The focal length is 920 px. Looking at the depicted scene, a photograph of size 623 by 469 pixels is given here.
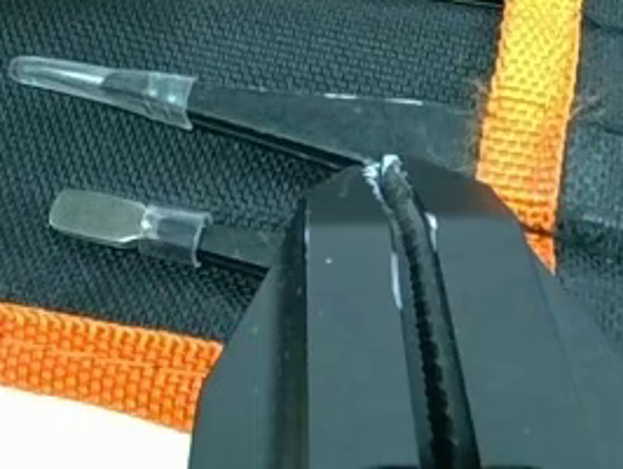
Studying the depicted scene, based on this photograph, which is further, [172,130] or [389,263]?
[172,130]

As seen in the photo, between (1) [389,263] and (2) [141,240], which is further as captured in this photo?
(2) [141,240]

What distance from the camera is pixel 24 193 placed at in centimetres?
11.5

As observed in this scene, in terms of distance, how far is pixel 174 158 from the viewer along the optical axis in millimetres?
115

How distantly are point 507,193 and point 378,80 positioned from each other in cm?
2.2

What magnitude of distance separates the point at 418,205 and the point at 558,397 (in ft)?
0.087

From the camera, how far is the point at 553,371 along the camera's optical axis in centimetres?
6.6

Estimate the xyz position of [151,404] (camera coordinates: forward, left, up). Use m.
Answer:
(0.103, 0.018, -0.018)

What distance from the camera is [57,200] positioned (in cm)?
11.3

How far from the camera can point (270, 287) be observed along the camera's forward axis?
0.078 m

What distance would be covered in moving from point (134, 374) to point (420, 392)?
0.155 feet

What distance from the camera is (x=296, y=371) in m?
0.066

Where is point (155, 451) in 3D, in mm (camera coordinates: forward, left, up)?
(102, 17, -23)

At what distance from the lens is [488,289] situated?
0.236 feet

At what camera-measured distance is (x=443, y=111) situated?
11.3cm
